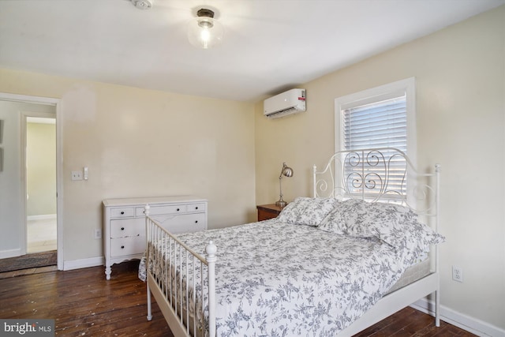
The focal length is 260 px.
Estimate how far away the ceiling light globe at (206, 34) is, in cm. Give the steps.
Opposite edges: (186, 33), (224, 33)
Real span ≈ 27.7 cm
Span in pixels = 224 - 186 = 38 px
Distance from the camera = focal length × real span / span in pixels = 260 × 27.7 / 38 = 189.5 cm
